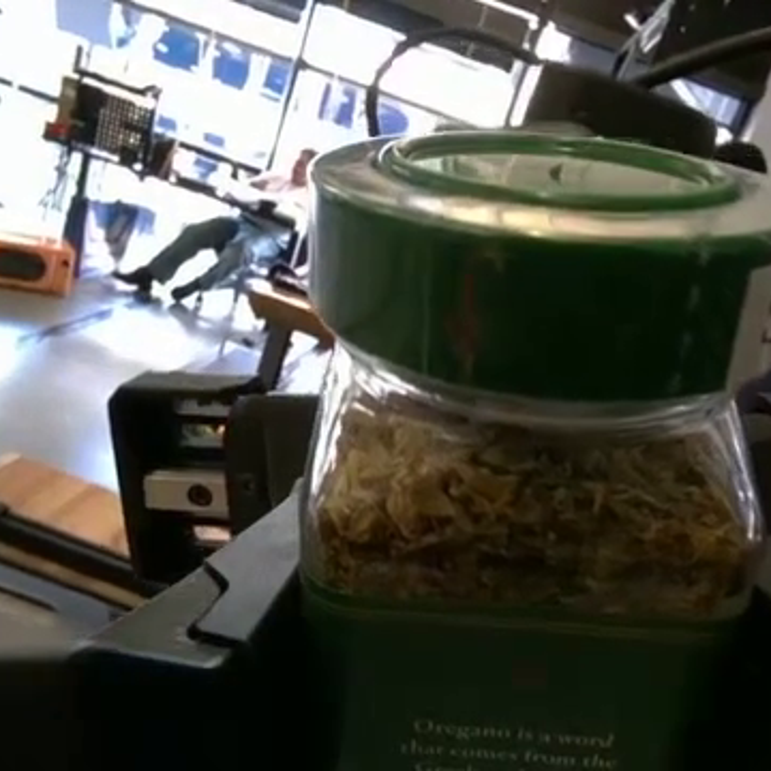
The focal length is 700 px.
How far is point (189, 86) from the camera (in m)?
3.92
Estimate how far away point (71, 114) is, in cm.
369.3
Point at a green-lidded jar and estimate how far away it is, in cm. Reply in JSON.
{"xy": [560, 275], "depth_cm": 5.4}
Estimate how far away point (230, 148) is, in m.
3.98
